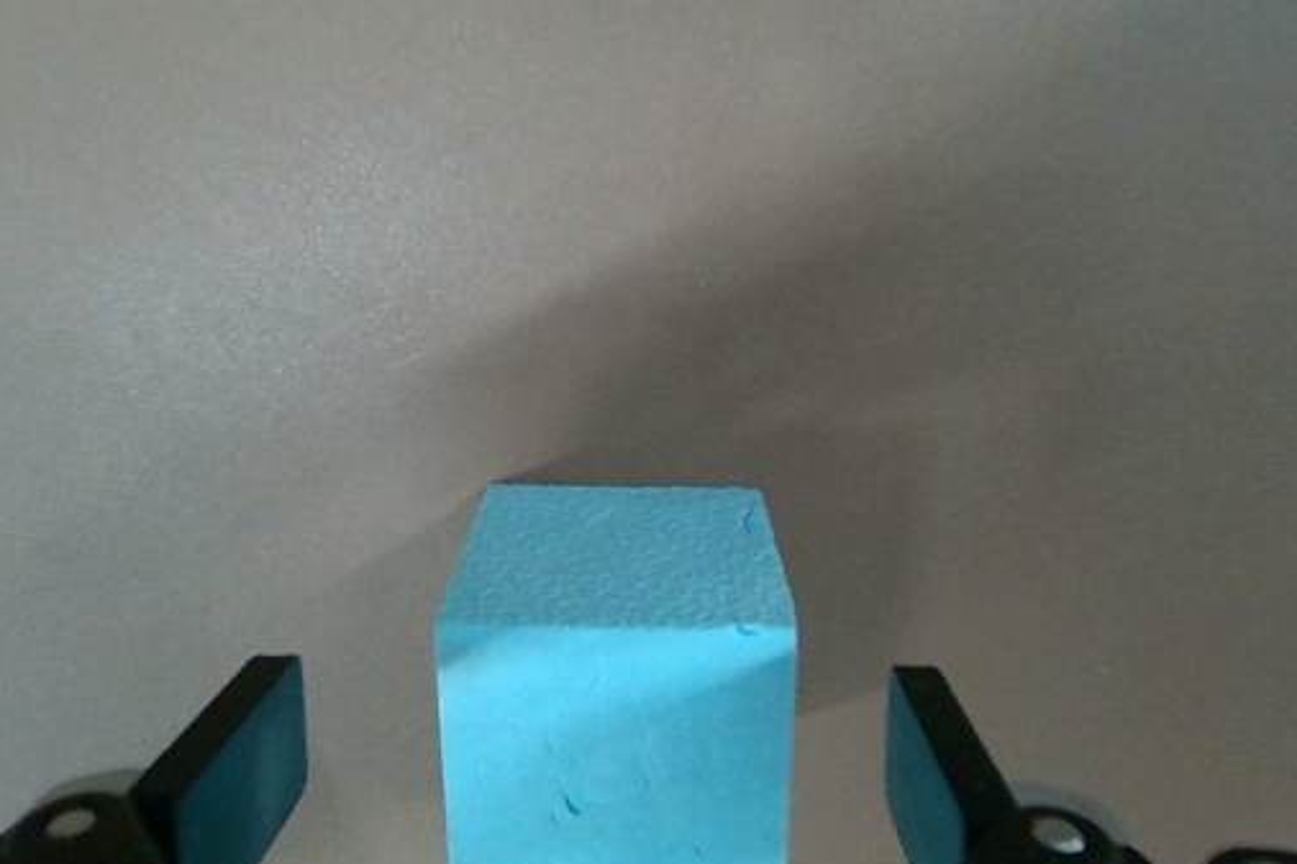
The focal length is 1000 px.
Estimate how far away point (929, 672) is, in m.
0.147
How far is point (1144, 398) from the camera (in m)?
0.207
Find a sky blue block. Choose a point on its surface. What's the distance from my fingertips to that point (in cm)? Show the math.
Where the fingertips would meet: pixel (596, 714), depth ≈ 16.4 cm
Sky blue block: pixel (613, 637), depth ≈ 15.8 cm
Ahead = object depth - fingertip depth = 15.8 - 16.4 = -0.6 cm
Right of the fingertips ≈ 0.3 cm
Down from the fingertips ≈ -1.5 cm
Straight-line distance = √(ahead² + right² + down²) = √((-0.6)² + 0.3² + (-1.5)²) = 1.6 cm
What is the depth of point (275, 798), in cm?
14.1
